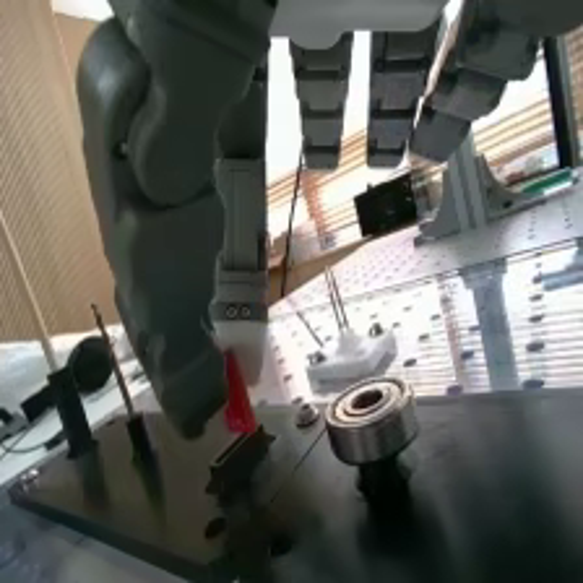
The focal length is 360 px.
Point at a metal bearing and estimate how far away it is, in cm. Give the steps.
Position in the image: (370, 420)
Opposite edges: (329, 431), (415, 410)
Apparent size = sqrt((415 - 329)**2 + (431 - 410)**2) = 89 px
Real size ~ 2.2 cm
Depth = focal length * real size / apparent size = 360 * 2.2 / 89 = 8.9 cm
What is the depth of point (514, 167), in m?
2.254
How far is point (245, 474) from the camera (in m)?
0.123
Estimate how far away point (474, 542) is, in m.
0.069
